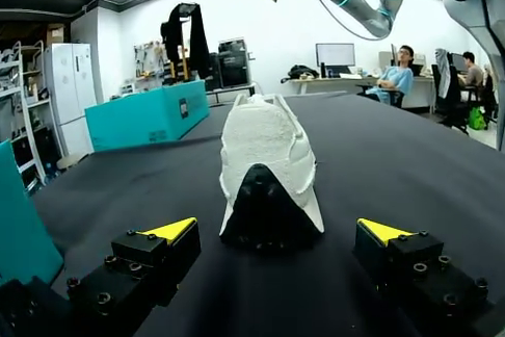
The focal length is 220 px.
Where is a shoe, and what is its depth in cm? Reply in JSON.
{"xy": [267, 176], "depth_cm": 13.9}
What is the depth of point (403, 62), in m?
2.192
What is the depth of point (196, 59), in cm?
229.4
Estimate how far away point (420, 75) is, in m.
2.853
